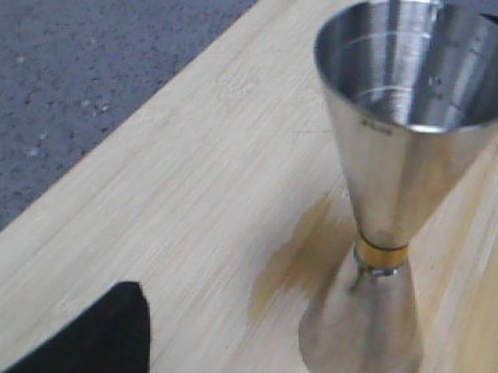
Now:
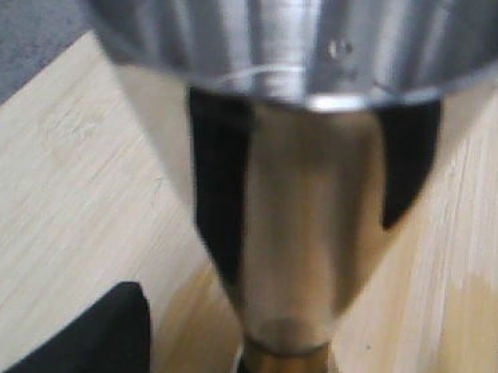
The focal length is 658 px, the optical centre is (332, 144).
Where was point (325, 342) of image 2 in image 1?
[405, 245]
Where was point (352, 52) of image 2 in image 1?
[441, 84]
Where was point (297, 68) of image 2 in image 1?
[409, 89]
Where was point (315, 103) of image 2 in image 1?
[416, 127]
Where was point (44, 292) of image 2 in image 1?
[220, 199]
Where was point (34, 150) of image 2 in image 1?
[212, 100]
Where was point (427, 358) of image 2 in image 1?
[473, 282]
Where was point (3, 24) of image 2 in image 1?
out of view
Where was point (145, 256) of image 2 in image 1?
[285, 184]
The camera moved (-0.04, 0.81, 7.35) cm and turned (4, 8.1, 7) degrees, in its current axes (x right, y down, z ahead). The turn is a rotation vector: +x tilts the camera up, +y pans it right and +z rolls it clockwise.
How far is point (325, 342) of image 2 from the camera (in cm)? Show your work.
Same point in image 1: (405, 245)
Lens distortion: small
Without the rotation = (405, 245) rotated by (-4, -8.1, -7) degrees = (327, 288)
Shift in y = 288 − 342 = -54 px
Pixels from centre = 288 − 144 = 144 px
Depth = (focal length × move down − pixels from centre × move ahead) ÷ shift = (658 × 0.81 − 144 × 7.35) ÷ (-54) = (532.98 − 1058.4) ÷ (-54) = -525.42 ÷ (-54) = 9.7 cm
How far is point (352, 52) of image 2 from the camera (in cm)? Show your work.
Same point in image 1: (441, 84)
Lens distortion: small
Without the rotation = (441, 84) rotated by (-4, -8.1, -7) degrees = (342, 124)
Shift in y = 124 − 52 = 72 px
Pixels from centre = 124 − 144 = -20 px
Depth = (focal length × move down − pixels from centre × move ahead) ÷ shift = (658 × 0.81 − (-20) × 7.35) ÷ 72 = (532.98 − (-147)) ÷ 72 = 679.98 ÷ 72 = 9.4 cm
